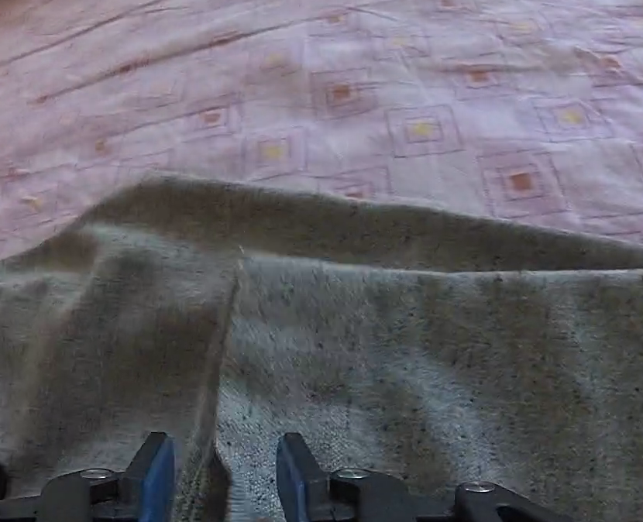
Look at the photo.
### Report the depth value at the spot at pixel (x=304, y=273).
8.8 in

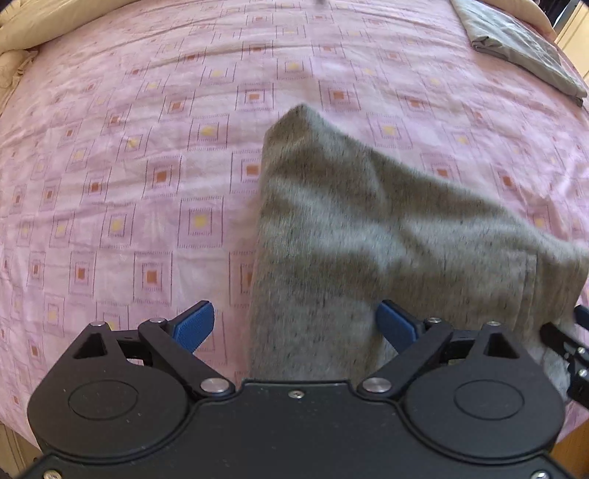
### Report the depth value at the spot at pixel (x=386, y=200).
6.5 in

